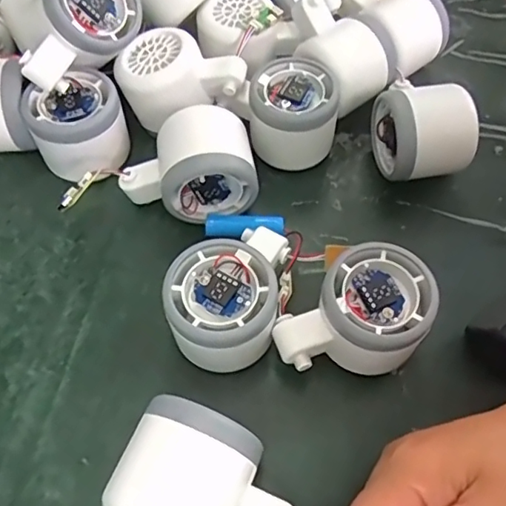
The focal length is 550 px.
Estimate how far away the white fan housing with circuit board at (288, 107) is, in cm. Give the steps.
Edges: (293, 56), (293, 171)
Actual size ≈ 7.8 cm
Size in the image = 171 − 56 = 115 px
Depth = focal length × actual size ÷ size in the image = 550 × 7.8 ÷ 115 = 37.3 cm
